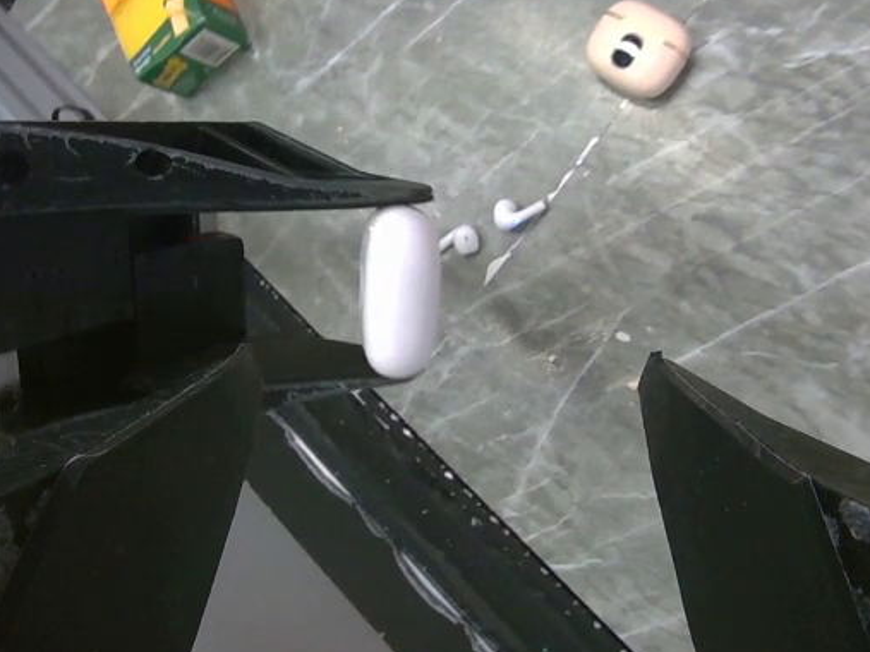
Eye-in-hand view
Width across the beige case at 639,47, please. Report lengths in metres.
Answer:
Approximately 0.053 metres.
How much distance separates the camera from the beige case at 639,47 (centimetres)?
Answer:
36.1 centimetres or so.
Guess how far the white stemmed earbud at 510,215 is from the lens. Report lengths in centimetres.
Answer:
Close to 40.0 centimetres.
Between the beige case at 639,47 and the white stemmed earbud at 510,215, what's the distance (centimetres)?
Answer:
approx 11.6 centimetres
